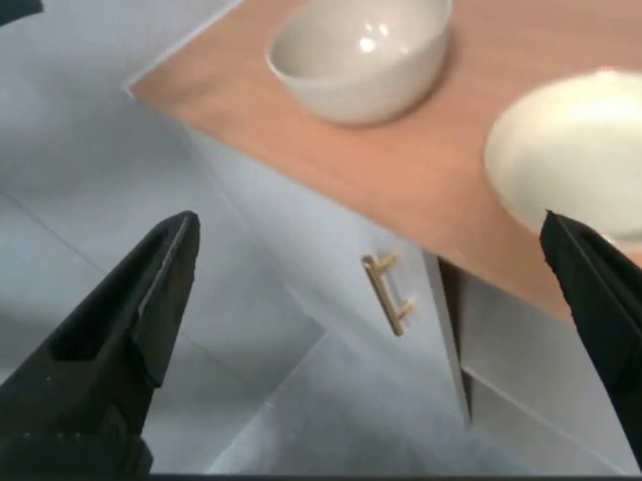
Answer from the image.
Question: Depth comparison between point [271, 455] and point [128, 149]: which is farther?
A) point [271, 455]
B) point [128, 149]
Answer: A

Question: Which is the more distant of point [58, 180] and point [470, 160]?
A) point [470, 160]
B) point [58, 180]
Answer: B

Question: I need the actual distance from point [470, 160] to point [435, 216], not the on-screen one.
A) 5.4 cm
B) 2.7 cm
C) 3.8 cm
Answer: A

